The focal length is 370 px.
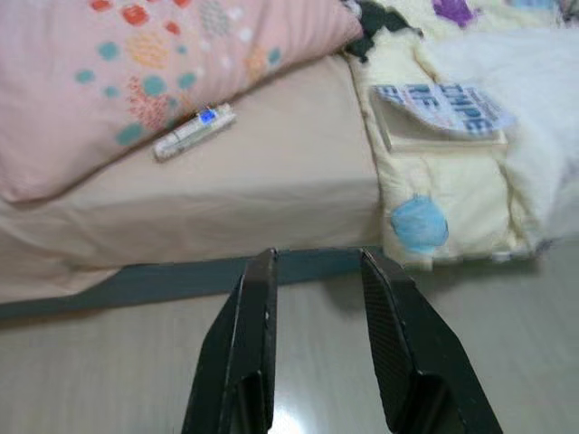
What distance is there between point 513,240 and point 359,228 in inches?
9.75

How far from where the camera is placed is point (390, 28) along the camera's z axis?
2.436 feet

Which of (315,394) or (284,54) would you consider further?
(315,394)

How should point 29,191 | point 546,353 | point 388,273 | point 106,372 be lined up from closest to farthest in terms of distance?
point 388,273 < point 29,191 < point 106,372 < point 546,353

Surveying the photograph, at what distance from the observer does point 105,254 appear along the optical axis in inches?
23.06

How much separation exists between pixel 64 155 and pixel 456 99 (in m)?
0.61

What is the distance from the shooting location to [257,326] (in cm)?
7.4

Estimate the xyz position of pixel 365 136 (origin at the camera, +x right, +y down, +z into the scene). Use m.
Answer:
(0.127, -0.129, 0.640)

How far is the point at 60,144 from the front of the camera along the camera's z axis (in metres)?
0.47

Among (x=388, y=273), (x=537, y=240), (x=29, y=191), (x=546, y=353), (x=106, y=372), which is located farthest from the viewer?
(x=546, y=353)

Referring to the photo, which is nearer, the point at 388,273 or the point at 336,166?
the point at 388,273

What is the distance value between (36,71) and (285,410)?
0.74 meters

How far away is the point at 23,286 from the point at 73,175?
0.25m

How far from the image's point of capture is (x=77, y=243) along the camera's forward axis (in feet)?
1.78

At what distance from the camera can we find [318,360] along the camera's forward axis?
0.83m

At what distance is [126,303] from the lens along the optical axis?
832 mm

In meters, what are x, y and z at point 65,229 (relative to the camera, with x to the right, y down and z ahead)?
(-0.324, 0.027, 0.517)

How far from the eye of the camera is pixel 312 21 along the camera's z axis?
2.171 ft

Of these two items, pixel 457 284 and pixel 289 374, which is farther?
pixel 457 284

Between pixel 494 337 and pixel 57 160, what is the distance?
3.295 feet

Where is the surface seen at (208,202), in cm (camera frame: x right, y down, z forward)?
(-12.7, -1.2, 55.4)

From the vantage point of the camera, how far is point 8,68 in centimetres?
46.3

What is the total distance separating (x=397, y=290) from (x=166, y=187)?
501 mm
